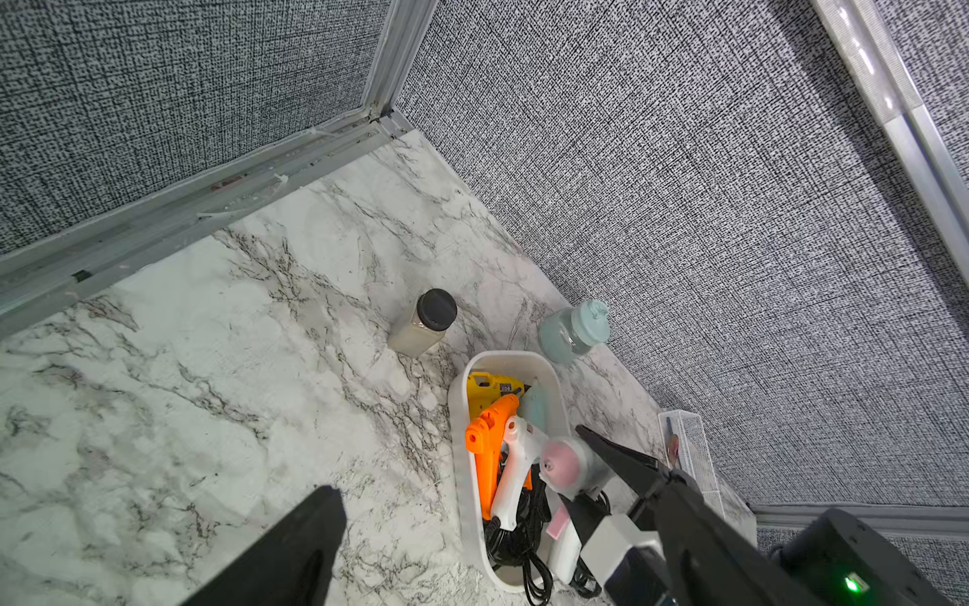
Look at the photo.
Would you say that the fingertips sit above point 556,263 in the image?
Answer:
No.
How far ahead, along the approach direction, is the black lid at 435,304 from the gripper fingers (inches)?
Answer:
In the pointing direction, the distance still to close between the jaws and the black lid at 435,304 is 10.5 in.
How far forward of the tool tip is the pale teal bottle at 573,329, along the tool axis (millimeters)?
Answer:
In the gripper's forward direction, the gap from the tips to the pale teal bottle at 573,329 measures 394 mm.
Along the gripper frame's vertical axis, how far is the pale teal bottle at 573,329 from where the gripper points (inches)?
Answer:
In the gripper's frame, the vertical correction needed to align with the pale teal bottle at 573,329 is 6.9 in down.
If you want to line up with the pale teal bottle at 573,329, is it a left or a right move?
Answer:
Measured against the claw, the pale teal bottle at 573,329 lies right.
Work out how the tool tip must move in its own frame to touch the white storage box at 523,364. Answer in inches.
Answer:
The hand-frame displacement from the fingertips to the white storage box at 523,364 is 1.6 in right, 7.8 in down and 13.3 in forward.
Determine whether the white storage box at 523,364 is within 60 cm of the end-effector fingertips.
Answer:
yes
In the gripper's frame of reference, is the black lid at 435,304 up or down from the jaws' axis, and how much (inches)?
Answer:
The up/down offset of the black lid at 435,304 from the tool axis, in the gripper's own frame, is 2.9 in down.
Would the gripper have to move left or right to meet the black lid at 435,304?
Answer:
With the gripper as reference, the black lid at 435,304 sits to the left.
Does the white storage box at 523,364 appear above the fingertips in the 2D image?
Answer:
Yes.
